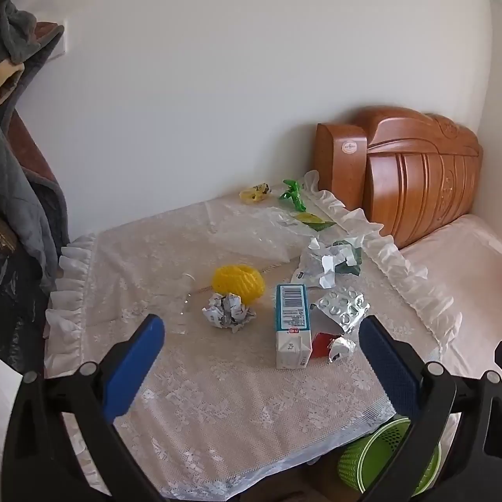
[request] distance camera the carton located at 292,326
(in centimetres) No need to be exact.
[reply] ~29 cm
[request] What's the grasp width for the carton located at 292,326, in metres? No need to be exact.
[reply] ~0.04 m
